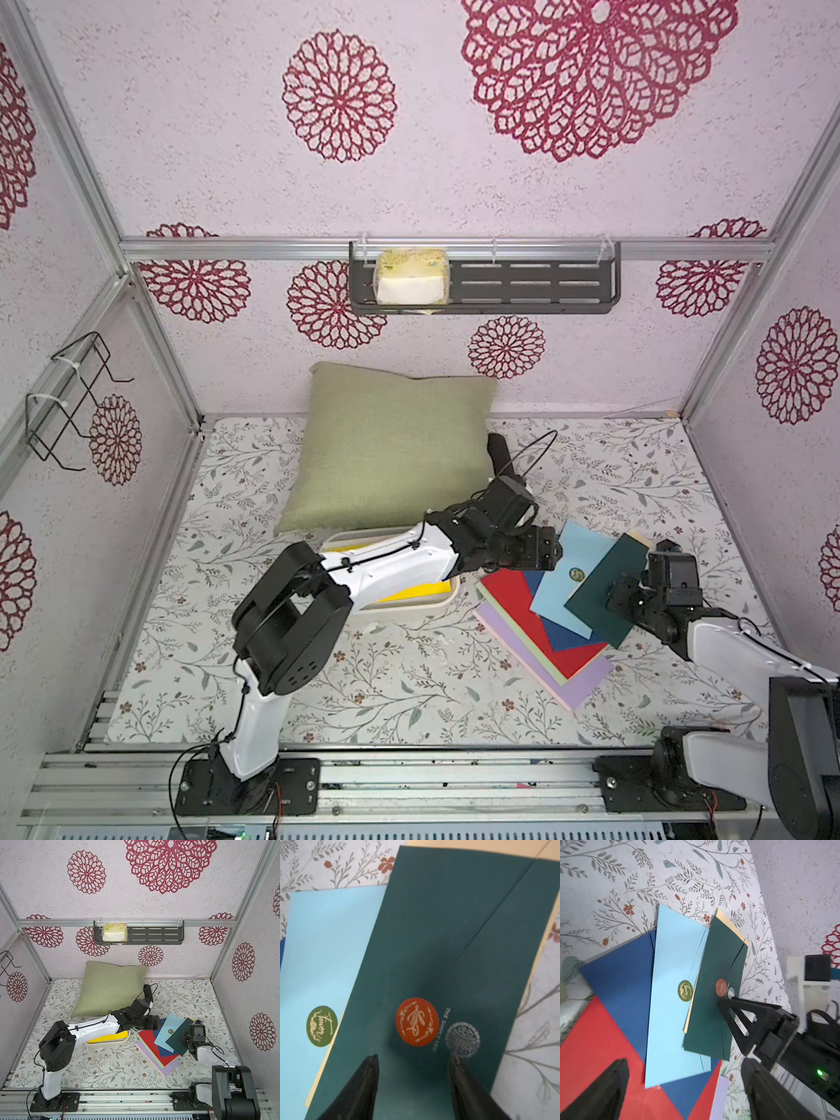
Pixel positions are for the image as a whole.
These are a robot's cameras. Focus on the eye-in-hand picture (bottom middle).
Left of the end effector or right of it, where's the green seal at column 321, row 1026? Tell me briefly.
Pretty sure it's left.

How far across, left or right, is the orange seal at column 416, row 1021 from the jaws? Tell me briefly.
2 millimeters to the right to line up with the orange seal at column 416, row 1021.

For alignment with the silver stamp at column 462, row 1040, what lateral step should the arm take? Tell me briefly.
My estimate is 31 millimeters to the right.

